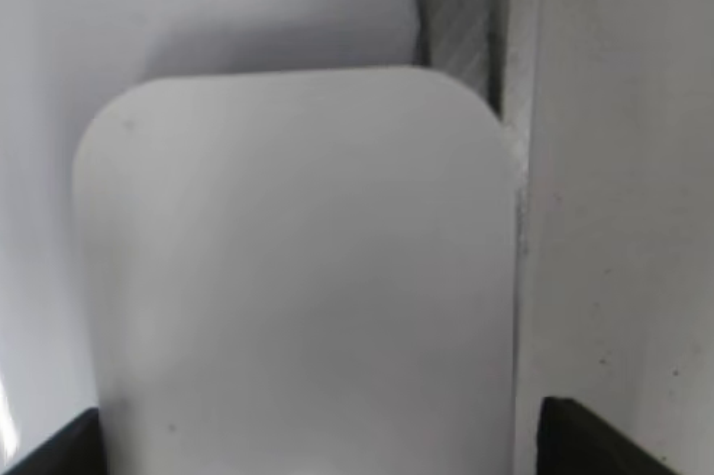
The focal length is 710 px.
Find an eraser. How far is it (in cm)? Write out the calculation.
Pixel: (303, 372)
Edges: (97, 370), (511, 370)
Span in the image = 511 - 97 = 414 px
Actual span ≈ 6.3 cm
Distance = focal length * actual span / span in the image = 710 * 6.3 / 414 = 10.8 cm
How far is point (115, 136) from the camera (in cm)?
10.2
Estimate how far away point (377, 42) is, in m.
0.12
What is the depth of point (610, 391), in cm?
14.9
